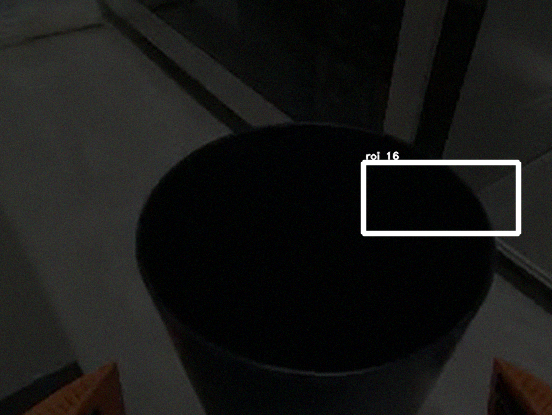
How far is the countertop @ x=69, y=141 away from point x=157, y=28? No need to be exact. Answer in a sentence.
The segment joining the countertop @ x=69, y=141 and point x=157, y=28 has a length of 14 cm.

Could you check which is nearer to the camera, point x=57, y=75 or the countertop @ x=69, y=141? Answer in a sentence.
When point x=57, y=75 and the countertop @ x=69, y=141 are compared by distance to the camera, the closer is the countertop @ x=69, y=141.

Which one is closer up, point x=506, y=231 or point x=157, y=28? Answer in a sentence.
Looking at point x=506, y=231 and point x=157, y=28, what sits nearer the lens is point x=506, y=231.

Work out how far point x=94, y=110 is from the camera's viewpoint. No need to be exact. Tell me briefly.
The camera is separated from point x=94, y=110 by 49 cm.

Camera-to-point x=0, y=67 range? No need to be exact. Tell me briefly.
Point x=0, y=67 lies at roughly 56 cm from the camera.

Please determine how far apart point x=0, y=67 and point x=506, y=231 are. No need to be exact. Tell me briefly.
Going straight from point x=0, y=67 to point x=506, y=231 covers 55 cm.

